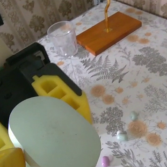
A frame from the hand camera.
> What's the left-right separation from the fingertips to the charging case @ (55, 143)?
left 25 mm
